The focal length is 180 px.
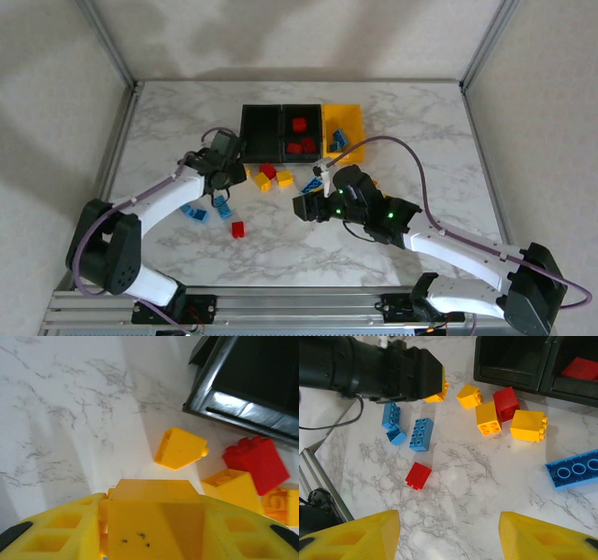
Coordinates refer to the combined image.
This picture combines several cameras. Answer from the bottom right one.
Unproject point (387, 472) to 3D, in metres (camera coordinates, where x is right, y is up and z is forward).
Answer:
(-0.125, -0.048, 0.374)

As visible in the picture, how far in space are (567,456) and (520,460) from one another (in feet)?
0.192

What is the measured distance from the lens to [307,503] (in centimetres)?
39.1

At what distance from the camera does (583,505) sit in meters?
0.211

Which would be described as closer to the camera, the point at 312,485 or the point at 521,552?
the point at 521,552

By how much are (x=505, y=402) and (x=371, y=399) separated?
0.193m

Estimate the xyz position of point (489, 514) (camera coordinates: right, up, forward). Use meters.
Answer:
(0.056, -0.089, 0.253)

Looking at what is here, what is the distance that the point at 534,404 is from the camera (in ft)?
0.955

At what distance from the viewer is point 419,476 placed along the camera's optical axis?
315 millimetres

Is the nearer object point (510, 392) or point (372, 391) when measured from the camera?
point (372, 391)

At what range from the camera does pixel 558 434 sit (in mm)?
256

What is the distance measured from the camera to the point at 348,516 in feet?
1.221

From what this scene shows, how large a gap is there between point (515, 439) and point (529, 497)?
89 millimetres

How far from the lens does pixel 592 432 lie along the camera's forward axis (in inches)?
9.34

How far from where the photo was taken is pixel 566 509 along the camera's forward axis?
0.216m

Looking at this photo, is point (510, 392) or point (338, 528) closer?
point (338, 528)

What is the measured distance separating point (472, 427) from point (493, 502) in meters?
0.134
